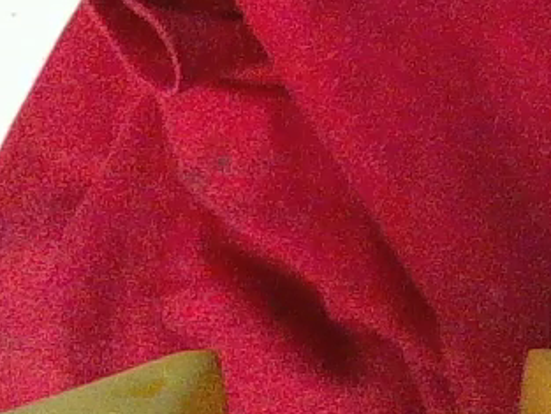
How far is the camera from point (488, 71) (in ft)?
0.430

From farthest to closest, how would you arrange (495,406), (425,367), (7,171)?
(7,171), (425,367), (495,406)

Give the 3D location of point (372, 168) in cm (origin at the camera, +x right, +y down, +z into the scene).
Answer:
(1.9, -0.8, 13.3)

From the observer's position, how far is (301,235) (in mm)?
157

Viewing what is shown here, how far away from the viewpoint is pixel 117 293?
0.187m

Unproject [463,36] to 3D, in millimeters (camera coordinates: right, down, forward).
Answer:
(38, -34, 133)

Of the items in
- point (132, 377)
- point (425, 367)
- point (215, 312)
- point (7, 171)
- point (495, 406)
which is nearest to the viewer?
point (132, 377)

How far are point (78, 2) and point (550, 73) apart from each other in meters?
0.150

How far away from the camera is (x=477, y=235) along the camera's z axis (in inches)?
4.99

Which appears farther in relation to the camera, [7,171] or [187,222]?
[7,171]

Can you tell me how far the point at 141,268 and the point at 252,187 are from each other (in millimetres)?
42

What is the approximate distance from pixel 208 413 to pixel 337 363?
7.5 centimetres

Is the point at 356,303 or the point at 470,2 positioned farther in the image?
the point at 356,303

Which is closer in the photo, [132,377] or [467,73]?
[132,377]

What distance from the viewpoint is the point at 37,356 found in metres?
0.189

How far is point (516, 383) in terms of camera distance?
0.405 feet

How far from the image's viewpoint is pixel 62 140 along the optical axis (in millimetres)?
207

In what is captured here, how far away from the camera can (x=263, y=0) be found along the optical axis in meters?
0.137

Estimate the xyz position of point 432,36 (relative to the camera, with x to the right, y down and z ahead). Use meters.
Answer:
(0.031, -0.034, 0.134)

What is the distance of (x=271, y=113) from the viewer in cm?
16.1

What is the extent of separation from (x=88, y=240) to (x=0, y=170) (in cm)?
4.3

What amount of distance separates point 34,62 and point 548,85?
164 mm

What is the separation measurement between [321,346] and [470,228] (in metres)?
0.053
